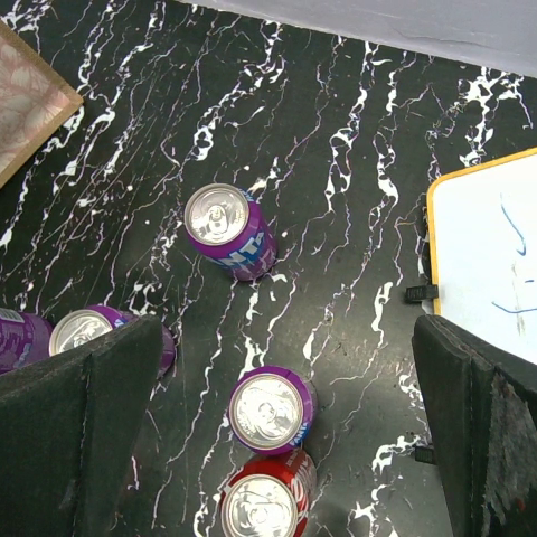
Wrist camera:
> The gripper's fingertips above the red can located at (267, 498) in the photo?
Yes
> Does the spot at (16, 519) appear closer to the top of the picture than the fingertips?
No
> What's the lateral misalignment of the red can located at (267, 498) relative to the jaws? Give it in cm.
2.3 centimetres left
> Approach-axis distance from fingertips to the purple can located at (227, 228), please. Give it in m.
About 0.174 metres
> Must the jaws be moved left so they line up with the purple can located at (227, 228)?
Yes
